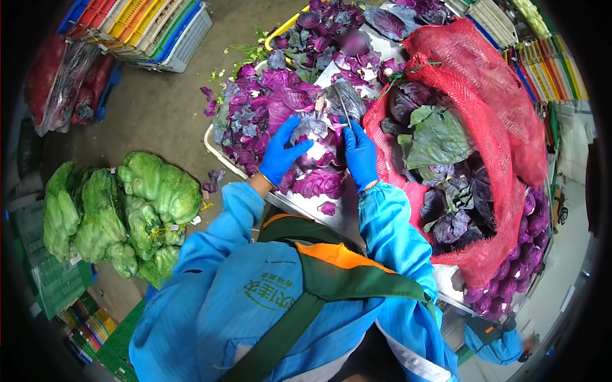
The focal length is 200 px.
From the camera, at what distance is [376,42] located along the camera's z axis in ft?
1.460

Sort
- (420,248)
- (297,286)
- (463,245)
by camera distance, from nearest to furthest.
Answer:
(297,286), (420,248), (463,245)

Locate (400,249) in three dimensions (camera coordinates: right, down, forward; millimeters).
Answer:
(176, 111, 312)

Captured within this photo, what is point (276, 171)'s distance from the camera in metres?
0.378

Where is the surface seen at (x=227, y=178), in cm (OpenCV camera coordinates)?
(-50.9, -6.8, 124.8)

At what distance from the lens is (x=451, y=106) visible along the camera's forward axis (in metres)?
0.297

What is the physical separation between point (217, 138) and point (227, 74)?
571 mm

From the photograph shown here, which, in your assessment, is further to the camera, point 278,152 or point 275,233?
point 275,233

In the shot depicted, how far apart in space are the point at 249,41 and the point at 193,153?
0.938m

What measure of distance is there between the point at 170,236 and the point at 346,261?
1.406 metres

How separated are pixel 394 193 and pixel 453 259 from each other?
1.028 feet

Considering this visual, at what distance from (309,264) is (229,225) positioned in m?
0.195

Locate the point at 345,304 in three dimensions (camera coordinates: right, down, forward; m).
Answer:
(0.044, 0.122, 0.177)

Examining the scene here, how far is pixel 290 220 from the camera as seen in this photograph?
477 millimetres

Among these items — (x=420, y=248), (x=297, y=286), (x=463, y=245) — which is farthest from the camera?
(x=463, y=245)

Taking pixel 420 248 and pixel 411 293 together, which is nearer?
pixel 411 293

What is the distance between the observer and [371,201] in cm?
34.1

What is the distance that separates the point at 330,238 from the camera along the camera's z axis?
1.348 feet

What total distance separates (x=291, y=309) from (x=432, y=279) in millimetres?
265

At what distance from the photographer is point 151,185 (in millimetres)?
981

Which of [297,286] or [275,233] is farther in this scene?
[275,233]

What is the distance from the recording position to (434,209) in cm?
52.0

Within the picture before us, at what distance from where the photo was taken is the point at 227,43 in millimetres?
1064
